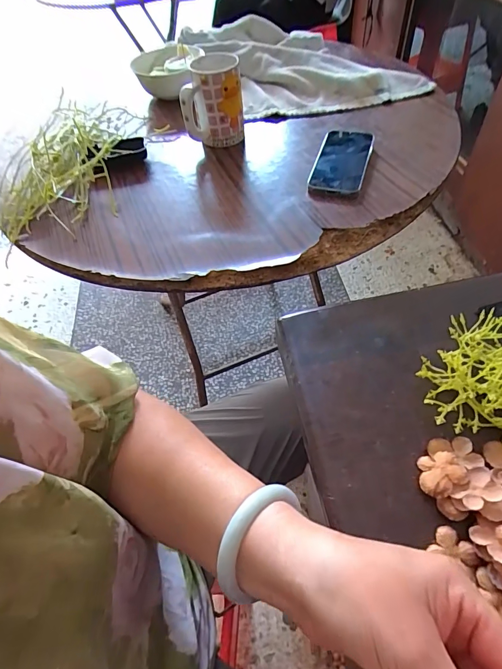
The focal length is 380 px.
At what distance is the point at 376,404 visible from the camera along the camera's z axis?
328mm

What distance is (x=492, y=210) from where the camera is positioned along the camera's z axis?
1.39 m

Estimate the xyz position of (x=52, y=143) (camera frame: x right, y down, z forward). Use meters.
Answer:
(-0.356, -0.342, 0.681)

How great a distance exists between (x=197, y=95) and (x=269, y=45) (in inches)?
15.81

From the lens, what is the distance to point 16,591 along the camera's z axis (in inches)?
7.35

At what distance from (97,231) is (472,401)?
538 millimetres

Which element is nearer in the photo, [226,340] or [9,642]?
[9,642]

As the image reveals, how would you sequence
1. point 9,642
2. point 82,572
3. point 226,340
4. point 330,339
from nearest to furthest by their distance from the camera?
point 9,642 → point 82,572 → point 330,339 → point 226,340

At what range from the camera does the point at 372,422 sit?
0.32m

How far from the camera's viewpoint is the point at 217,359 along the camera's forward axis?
1338 millimetres

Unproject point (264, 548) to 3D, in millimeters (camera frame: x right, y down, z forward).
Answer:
(7, 121, 216)

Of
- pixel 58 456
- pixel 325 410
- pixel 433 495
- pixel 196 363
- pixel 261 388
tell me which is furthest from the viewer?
pixel 196 363

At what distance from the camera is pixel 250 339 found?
1.37m

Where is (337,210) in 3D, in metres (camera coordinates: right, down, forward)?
(0.126, -0.180, 0.554)

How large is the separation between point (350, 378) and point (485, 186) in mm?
1355

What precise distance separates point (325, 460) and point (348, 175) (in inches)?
18.12

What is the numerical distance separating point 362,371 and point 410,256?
56.32 inches

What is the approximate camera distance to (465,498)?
26.8 centimetres

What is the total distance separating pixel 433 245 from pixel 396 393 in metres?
1.51

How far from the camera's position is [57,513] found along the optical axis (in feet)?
0.70

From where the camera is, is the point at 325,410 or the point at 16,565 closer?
the point at 16,565

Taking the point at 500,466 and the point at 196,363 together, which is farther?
the point at 196,363

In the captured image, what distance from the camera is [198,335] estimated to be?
1.41 m
